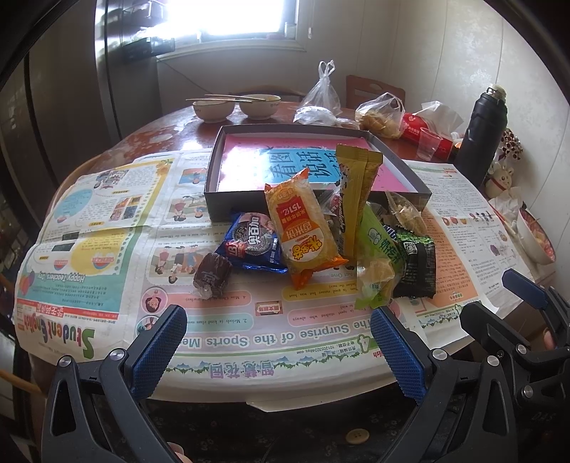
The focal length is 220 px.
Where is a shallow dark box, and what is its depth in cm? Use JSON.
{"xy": [220, 203], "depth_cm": 22.5}
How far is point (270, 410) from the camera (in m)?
0.131
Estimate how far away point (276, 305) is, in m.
0.180
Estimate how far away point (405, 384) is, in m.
0.064
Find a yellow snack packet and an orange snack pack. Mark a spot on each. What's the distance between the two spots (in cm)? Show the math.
Yellow snack packet: pixel (359, 164), depth ≈ 15.8 cm
Orange snack pack: pixel (309, 248), depth ≈ 18.1 cm
Gap in the image plane ≈ 7.7 cm
Depth gap = 18.1 - 15.8 = 2.3 cm
Distance = √(gap in the image plane² + depth gap²) = √(7.7² + 2.3²) = 8.0 cm
